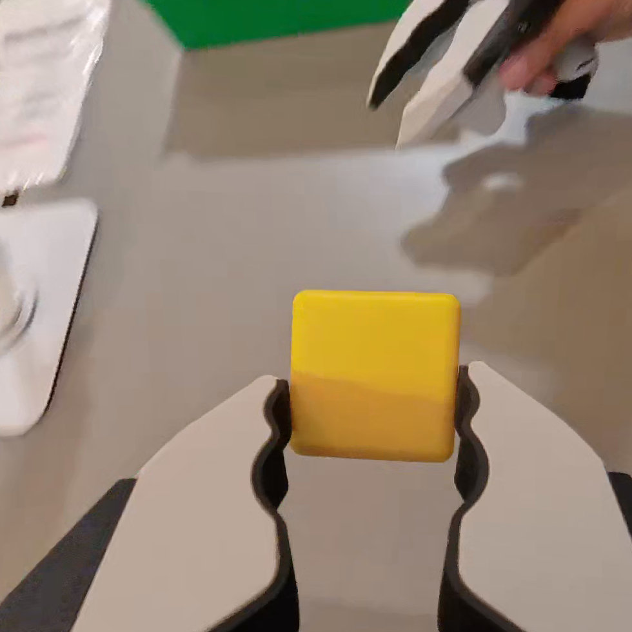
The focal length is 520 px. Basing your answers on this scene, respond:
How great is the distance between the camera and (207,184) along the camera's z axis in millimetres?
514

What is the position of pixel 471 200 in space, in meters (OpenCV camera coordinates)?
(0.119, -0.081, 0.401)

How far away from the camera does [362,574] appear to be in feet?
0.996

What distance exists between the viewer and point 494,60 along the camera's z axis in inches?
12.53

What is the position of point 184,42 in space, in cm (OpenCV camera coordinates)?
(-12.2, -25.7, 59.8)

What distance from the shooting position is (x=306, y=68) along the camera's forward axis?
53.1cm

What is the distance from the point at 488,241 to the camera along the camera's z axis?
381mm

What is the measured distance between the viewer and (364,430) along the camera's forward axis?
0.124 m

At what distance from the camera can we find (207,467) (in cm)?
9.3

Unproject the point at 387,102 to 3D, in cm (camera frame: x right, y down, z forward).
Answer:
(6.5, -17.1, 47.7)

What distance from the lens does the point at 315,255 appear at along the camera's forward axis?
0.433 m

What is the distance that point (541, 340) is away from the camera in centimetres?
33.2
